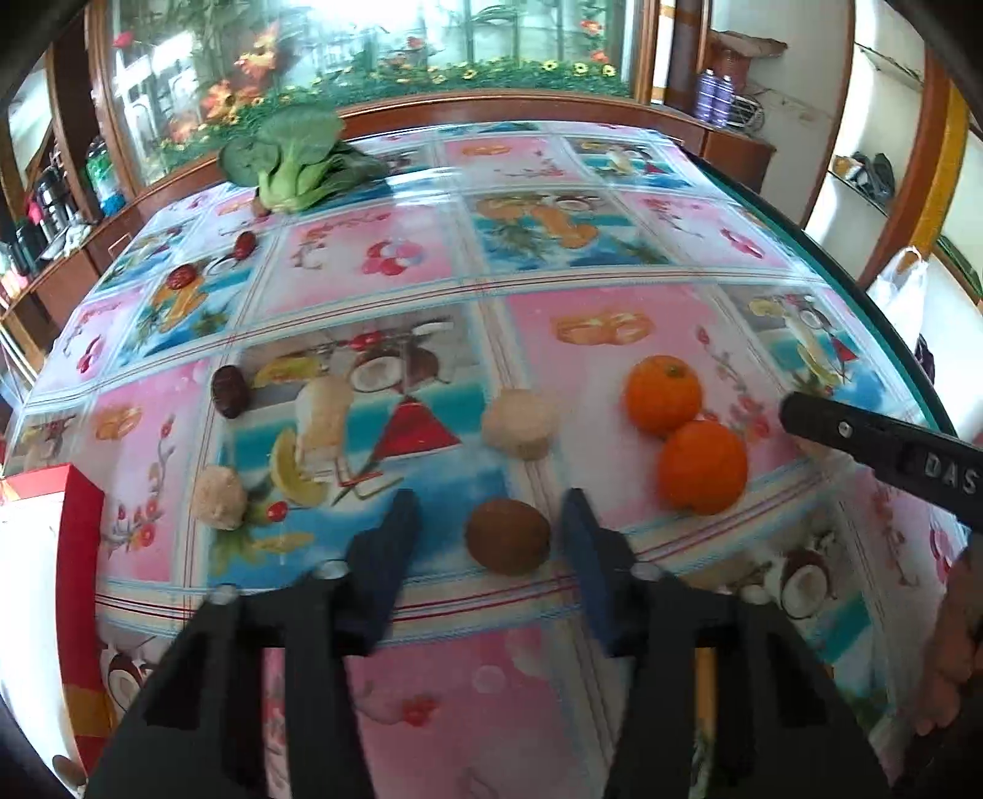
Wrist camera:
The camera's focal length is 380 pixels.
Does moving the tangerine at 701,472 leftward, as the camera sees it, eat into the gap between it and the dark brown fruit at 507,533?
Yes.
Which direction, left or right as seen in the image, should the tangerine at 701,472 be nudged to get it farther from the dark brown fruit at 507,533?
Right.
